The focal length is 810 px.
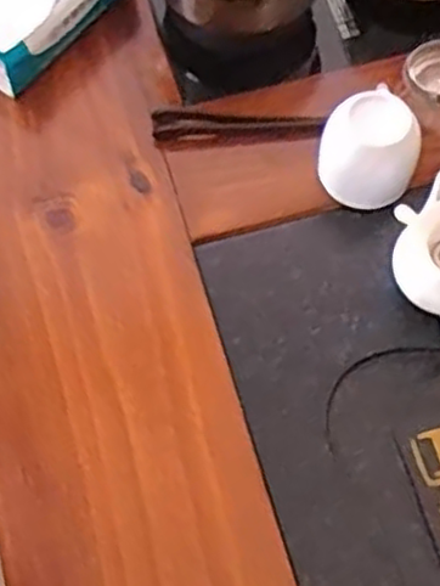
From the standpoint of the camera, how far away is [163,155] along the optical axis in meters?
0.684

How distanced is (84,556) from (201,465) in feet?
0.336

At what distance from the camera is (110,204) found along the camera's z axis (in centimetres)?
66.1

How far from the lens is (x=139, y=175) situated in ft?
2.217

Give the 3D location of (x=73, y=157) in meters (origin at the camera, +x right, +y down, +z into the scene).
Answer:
(-0.123, -0.112, 0.690)

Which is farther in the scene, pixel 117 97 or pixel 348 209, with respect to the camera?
pixel 117 97

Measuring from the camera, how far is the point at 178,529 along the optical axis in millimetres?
556

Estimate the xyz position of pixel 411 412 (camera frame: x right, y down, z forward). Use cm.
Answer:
(14.2, 8.9, 59.4)

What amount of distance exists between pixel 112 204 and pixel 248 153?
0.122 meters

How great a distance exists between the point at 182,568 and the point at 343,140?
336 millimetres

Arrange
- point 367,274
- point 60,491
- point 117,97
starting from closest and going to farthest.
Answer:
point 60,491
point 367,274
point 117,97

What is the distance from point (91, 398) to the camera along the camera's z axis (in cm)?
59.7

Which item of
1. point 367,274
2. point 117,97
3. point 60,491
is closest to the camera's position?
point 60,491

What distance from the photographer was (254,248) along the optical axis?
64.6 cm

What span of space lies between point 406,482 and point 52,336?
0.283m

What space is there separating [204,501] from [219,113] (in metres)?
0.329

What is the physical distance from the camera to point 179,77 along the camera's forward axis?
817 millimetres

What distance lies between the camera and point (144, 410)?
23.34 inches

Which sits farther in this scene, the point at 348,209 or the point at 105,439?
the point at 348,209

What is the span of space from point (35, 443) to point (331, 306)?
0.802 ft

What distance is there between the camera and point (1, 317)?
62.8cm

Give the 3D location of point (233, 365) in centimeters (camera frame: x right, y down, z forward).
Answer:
(1.0, 5.5, 60.5)

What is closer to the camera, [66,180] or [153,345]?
[153,345]
